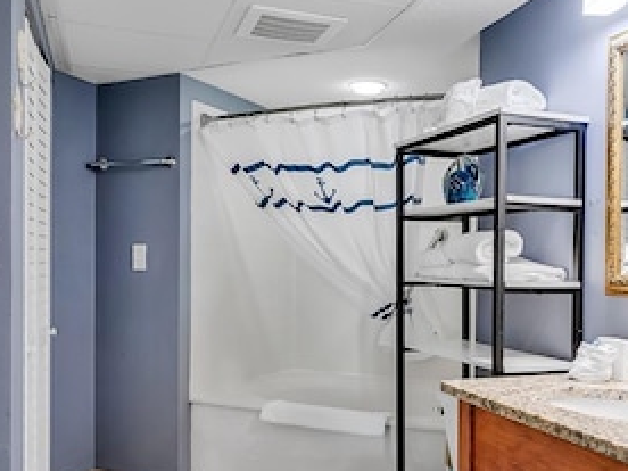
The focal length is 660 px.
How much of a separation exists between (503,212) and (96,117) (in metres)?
2.35

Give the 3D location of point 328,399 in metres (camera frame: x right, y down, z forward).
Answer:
(0.08, 0.82, 3.27)

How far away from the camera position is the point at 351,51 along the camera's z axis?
2.93 m

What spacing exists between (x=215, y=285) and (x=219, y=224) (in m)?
0.31

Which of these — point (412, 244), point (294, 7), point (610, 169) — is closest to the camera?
point (610, 169)

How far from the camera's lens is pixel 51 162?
3.11 meters

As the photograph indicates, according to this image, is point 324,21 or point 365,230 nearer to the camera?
point 324,21

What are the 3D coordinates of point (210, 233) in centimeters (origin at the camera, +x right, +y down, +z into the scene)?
(-52, -1, 335)

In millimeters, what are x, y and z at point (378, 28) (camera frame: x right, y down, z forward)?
(262, -826, 2625)

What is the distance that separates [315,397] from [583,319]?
1.56 meters

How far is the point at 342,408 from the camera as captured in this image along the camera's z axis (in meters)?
3.18

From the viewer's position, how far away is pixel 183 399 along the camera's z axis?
3.23 m

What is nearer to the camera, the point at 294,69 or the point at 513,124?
the point at 513,124

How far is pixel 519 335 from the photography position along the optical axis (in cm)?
244

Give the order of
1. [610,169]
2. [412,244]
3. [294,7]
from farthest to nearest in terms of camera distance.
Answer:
[412,244] > [294,7] > [610,169]

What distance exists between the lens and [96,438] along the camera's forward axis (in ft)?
11.3

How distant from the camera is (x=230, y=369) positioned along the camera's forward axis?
3337 millimetres

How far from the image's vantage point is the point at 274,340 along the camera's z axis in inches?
132

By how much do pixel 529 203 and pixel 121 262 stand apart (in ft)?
7.13

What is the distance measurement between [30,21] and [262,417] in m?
1.94

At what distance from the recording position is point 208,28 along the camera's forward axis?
266 cm

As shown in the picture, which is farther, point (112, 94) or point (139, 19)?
point (112, 94)

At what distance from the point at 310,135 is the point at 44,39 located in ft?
4.08
